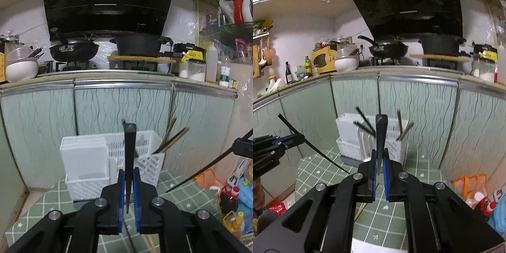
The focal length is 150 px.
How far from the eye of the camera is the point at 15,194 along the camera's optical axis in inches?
25.92

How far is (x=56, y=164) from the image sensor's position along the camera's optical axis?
2.449ft

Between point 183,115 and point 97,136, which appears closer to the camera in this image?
point 97,136

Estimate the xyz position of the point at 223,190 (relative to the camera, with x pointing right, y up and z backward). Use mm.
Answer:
(522, -328, -605)

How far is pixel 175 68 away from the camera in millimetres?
974

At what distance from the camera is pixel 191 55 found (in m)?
0.845

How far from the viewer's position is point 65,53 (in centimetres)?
71.0

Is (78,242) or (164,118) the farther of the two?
(164,118)

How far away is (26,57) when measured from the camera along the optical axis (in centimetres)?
55.1

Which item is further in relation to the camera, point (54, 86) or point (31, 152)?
point (31, 152)

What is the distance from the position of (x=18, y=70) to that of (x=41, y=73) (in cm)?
23.4

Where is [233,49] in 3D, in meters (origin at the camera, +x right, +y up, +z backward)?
(0.729, 0.555, -0.706)

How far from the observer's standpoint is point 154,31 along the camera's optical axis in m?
0.966

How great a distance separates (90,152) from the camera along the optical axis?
0.311 metres

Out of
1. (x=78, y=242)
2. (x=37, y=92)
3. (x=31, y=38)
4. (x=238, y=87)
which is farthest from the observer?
(x=31, y=38)

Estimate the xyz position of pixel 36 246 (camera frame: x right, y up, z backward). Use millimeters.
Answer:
(-42, -55, -41)

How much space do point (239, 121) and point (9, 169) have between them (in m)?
1.397

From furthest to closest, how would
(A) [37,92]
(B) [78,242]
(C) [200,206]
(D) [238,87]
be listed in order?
(D) [238,87]
(A) [37,92]
(C) [200,206]
(B) [78,242]

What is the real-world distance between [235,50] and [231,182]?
2.862 ft

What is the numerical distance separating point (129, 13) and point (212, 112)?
0.877m

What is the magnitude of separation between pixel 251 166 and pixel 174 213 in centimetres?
98.6

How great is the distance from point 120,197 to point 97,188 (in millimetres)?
274

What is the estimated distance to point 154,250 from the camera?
23.6 centimetres
